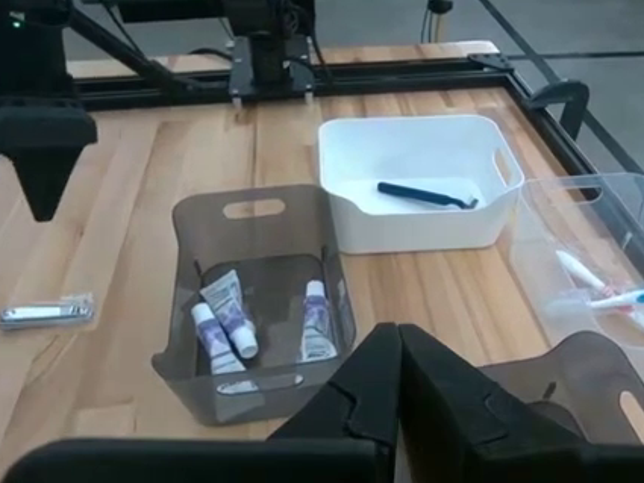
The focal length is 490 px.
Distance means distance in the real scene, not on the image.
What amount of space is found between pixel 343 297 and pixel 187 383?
0.151 meters

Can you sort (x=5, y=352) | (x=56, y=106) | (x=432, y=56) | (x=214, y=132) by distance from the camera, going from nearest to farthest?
(x=56, y=106), (x=5, y=352), (x=214, y=132), (x=432, y=56)

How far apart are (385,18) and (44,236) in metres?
3.213

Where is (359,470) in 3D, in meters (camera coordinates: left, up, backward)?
(-0.003, -0.016, -0.034)

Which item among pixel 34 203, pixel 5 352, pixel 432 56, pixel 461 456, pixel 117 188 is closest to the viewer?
pixel 461 456

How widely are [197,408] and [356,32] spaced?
315.7 centimetres

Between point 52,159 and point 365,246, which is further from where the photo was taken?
point 365,246

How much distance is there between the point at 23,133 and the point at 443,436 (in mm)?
312

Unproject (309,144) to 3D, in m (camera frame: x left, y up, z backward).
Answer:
(0.015, 0.130, -0.669)

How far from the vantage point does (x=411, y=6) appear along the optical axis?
3.462m

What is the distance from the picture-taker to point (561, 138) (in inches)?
24.77

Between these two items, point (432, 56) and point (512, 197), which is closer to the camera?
point (512, 197)

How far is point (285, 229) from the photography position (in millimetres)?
491

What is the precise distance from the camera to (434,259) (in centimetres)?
50.0

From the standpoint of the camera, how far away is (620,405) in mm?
311

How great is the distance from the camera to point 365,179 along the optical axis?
1.920 feet

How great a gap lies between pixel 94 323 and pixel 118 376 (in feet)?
0.226

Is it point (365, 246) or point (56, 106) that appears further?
point (365, 246)

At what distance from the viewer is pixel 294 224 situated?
487 mm

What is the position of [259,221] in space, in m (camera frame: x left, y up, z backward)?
(0.060, 0.019, -0.484)

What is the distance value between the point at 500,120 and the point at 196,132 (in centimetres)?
43.4

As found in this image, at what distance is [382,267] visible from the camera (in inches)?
19.47

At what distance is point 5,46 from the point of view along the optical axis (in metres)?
0.317
